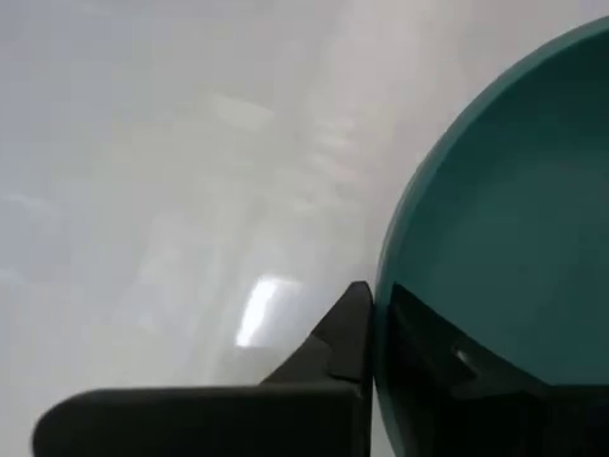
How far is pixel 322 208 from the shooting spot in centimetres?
19.1

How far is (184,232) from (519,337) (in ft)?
0.470

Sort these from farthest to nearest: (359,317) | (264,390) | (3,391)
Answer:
(3,391)
(359,317)
(264,390)

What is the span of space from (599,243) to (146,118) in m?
0.200

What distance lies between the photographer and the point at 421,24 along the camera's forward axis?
0.715ft

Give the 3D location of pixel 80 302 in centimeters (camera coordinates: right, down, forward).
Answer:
(-9.5, 3.2, 18.3)

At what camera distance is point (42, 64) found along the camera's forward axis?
21.7 centimetres

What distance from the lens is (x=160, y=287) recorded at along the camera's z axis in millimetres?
186

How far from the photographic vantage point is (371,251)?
18.4cm

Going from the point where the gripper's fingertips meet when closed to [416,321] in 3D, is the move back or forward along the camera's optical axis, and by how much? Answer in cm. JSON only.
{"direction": "back", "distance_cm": 2.9}

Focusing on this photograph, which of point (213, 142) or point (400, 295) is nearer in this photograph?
point (400, 295)

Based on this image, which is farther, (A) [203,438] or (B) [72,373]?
(B) [72,373]

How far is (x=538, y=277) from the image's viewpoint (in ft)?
0.425

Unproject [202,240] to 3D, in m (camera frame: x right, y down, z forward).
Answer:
(-0.045, 0.005, 0.189)

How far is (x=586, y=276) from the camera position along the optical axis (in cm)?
13.0

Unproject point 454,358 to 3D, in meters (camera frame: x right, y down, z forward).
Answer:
(0.024, 0.021, 0.064)

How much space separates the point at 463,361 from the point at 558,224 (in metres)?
0.090

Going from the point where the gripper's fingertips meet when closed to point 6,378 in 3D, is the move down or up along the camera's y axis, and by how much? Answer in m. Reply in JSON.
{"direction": "down", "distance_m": 0.042}

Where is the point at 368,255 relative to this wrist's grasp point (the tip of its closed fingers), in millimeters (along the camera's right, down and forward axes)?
(10, -7, 76)

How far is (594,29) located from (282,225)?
0.134 m

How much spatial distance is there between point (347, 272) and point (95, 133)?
13.8cm

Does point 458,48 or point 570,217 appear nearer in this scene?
point 570,217

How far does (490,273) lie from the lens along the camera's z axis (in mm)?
128

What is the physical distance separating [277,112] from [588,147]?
136 mm

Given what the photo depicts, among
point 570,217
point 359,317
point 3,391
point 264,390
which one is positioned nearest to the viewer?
point 264,390

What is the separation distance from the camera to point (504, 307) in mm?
129

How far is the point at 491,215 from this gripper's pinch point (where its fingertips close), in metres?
0.050
